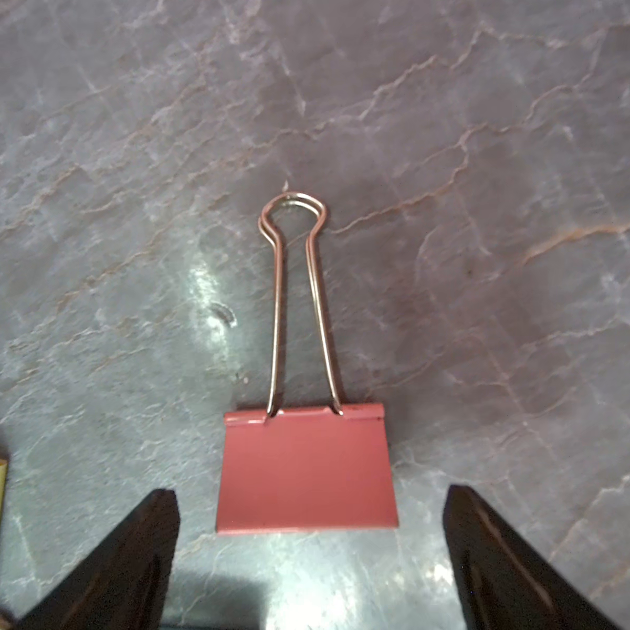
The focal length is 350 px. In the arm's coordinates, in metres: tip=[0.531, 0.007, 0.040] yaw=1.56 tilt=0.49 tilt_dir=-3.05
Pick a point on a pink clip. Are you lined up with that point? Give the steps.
Pink clip: pixel (304, 469)
Spot straight below the gripper: (308, 508)
Gap right in the picture: about -0.001 m
Gap up in the picture: about 0.007 m
Picture right, in the arm's axes = (cos(yaw), sin(yaw)) = (cos(1.56), sin(1.56)) = (0.011, 1.000)
Picture up, in the arm's axes = (-sin(yaw), cos(yaw)) = (-1.000, 0.011)
Move = gap right * picture right + gap up * picture up = -0.001 * (0.011, 1.000) + 0.007 * (-1.000, 0.011) = (-0.007, -0.001) m
New position = tip + move = (0.531, 0.007) + (-0.007, -0.001) = (0.524, 0.006) m
Length of the move = sqrt((-0.007)^2 + (-0.001)^2) = 0.007 m
Lined up (within 0.02 m)? 0.007 < 0.02, so yes
